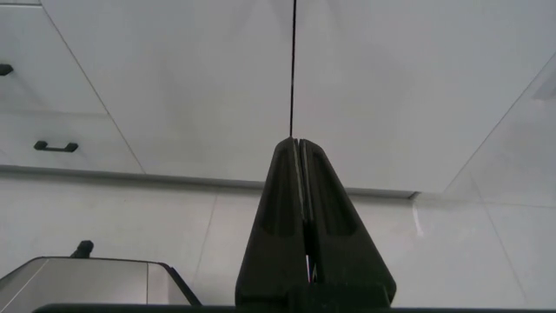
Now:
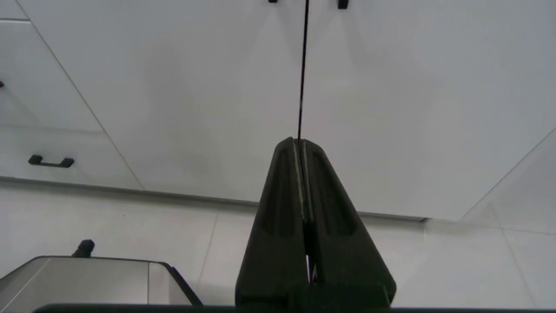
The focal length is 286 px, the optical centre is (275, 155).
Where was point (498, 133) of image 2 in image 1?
[472, 105]
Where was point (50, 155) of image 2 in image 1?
[55, 140]
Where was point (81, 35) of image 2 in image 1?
[89, 17]
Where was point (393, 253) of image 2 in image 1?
[383, 228]
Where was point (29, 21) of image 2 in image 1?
[41, 6]
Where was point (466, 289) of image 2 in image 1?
[451, 258]
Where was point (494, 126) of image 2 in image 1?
[469, 98]
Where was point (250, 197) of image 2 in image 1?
[247, 178]
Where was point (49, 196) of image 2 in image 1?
[51, 184]
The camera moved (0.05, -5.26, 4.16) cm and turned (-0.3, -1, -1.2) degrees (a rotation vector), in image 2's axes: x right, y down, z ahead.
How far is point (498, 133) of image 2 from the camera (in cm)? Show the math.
Match in image 1: (472, 105)
Lens distortion: small
With the camera's turn undone = (472, 105) rotated by (0.3, 1, 1.2) degrees = (481, 107)
Disparity in y = 107 - 133 = -26 px
Pixels from centre = 107 - 155 = -48 px
Depth = (focal length × move down - pixels from centre × move ahead) / disparity = (286 × (-5.26) - (-48) × 4.16) / (-26) = (-1504.36 - (-199.68)) / (-26) = -1304.68 / (-26) = 50.2 cm
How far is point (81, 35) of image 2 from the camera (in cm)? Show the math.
Match in image 1: (89, 17)
Lens distortion: small
With the camera's turn undone = (89, 17) rotated by (0.3, 1, 1.2) degrees = (98, 13)
Disparity in y = 13 - 35 = -22 px
Pixels from centre = 13 - 155 = -142 px
Depth = (focal length × move down - pixels from centre × move ahead) / disparity = (286 × (-5.26) - (-142) × 4.16) / (-22) = (-1504.36 - (-590.72)) / (-22) = -913.64 / (-22) = 41.5 cm
